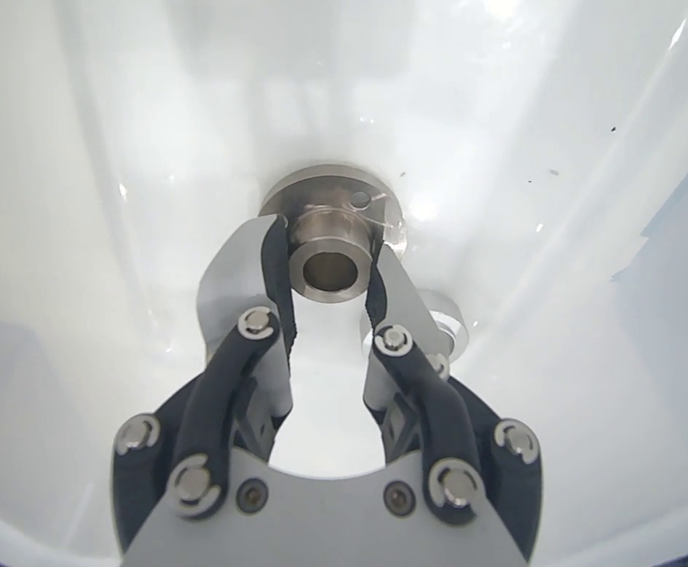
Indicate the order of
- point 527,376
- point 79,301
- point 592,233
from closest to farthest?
point 592,233
point 79,301
point 527,376

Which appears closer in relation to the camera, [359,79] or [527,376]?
[359,79]

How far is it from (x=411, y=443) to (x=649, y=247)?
0.476ft

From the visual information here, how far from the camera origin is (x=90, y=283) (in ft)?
0.507

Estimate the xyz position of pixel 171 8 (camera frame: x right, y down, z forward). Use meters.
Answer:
(-0.048, -0.076, 0.085)

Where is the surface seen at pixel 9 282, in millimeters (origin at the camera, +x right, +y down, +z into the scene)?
(-160, 1, 152)

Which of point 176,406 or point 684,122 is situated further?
point 684,122

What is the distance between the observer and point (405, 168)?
0.394ft

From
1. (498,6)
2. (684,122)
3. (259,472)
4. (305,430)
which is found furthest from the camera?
(305,430)

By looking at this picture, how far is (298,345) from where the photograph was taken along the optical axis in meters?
0.188

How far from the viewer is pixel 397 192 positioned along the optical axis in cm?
12.6

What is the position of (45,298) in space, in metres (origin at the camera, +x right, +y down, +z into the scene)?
(-0.148, 0.008, 0.160)

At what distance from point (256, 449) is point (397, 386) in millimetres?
36

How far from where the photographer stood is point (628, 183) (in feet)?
0.414

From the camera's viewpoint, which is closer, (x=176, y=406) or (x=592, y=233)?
(x=176, y=406)

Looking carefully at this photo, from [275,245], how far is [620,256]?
14.7cm

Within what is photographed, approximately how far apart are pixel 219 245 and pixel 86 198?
5.3 cm

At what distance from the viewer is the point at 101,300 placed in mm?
162

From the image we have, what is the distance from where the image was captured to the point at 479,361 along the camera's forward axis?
0.662 feet

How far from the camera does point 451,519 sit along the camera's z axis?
2.31 inches

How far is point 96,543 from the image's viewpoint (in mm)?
128

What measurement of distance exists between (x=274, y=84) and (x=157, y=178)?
56mm

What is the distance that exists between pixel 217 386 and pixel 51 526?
0.115 meters
